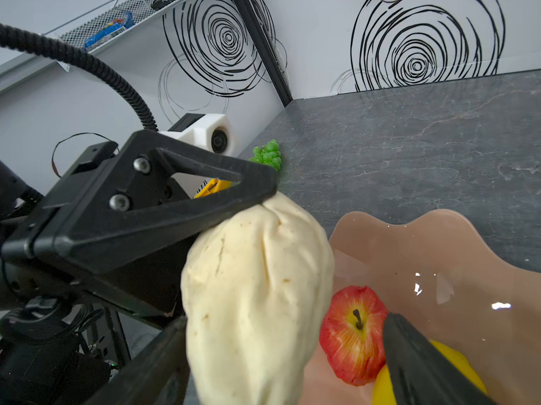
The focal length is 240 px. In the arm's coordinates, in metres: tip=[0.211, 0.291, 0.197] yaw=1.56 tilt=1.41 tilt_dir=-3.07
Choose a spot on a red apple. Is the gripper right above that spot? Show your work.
Red apple: pixel (350, 335)
Spot straight below the gripper: (284, 326)
Error right in the picture ≈ 0.000 m
Error up in the picture ≈ 0.039 m, ignoring height (the point only appears below the landing spot because of the viewpoint)
Picture right, in the arm's axes = (cos(yaw), sin(yaw)) = (cos(1.56), sin(1.56)) = (0.011, 1.000)
Picture up, in the arm's axes = (-sin(yaw), cos(yaw)) = (-1.000, 0.011)
Move = error right × picture right + error up × picture up = 0.000 × (0.011, 1.000) + 0.039 × (-1.000, 0.011) = (-0.039, 0.000) m
Target = tip + move = (0.211, 0.291) + (-0.039, 0.000) = (0.172, 0.291) m
Distance to move = √((-0.039)² + 0.000²) = 0.039 m
Lined up (within 0.02 m)? 0.039 ≥ 0.02, so no
